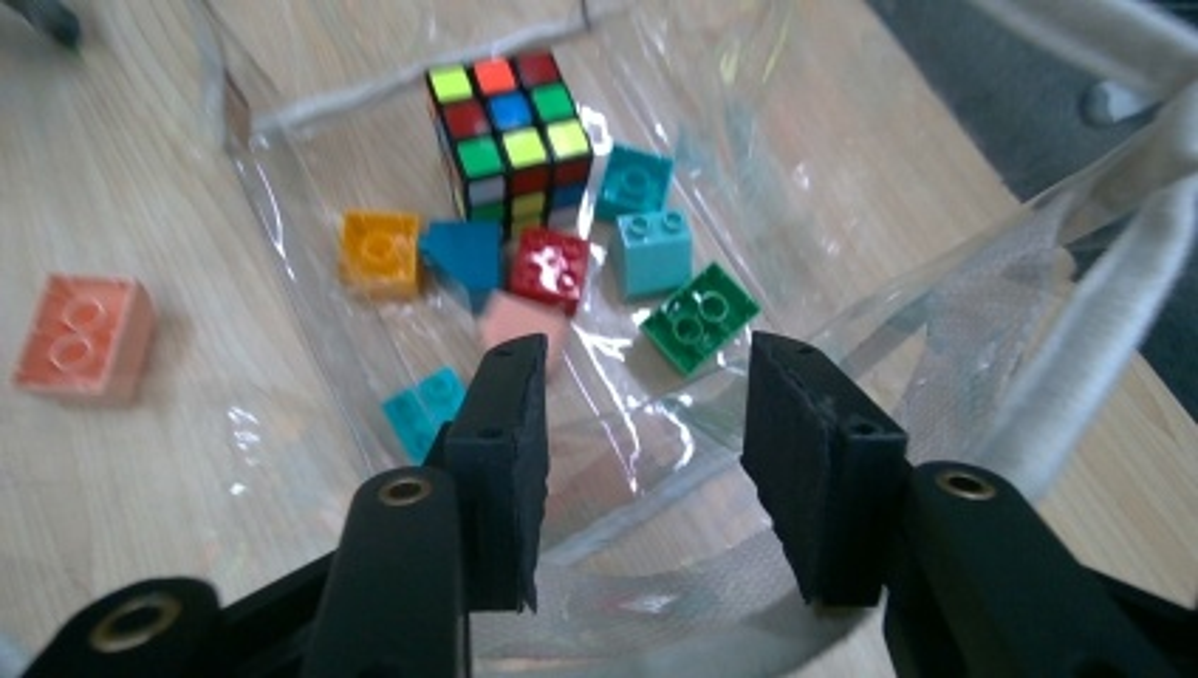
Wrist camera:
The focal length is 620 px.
Which way must the orange-pink brick at pixel (89, 337) move to reach the colour-tiled puzzle cube at pixel (512, 134), left or right?
Right
The colour-tiled puzzle cube at pixel (512, 134): which way does the green brick at pixel (699, 317) have to move to get there, right or left?
Left
In image coordinates, must the colour-tiled puzzle cube at pixel (512, 134) move up or down to reach the orange-pink brick at pixel (89, 337)?
Down
